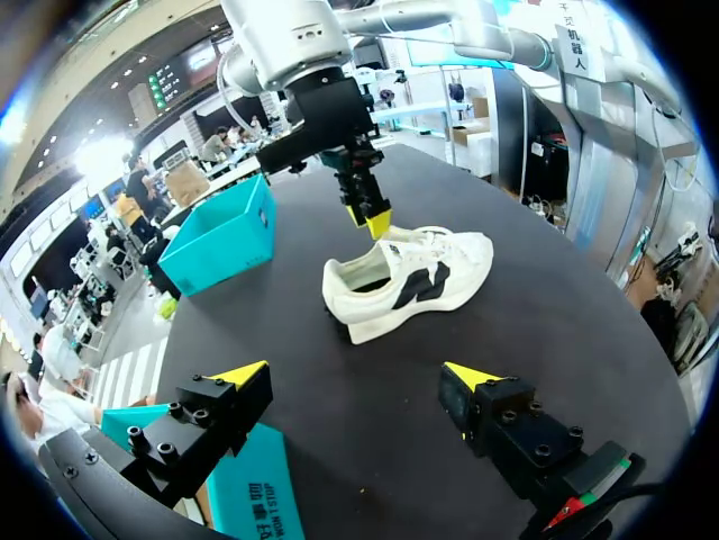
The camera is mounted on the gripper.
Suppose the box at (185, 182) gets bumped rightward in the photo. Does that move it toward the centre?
yes

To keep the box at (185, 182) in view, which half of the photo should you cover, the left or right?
right

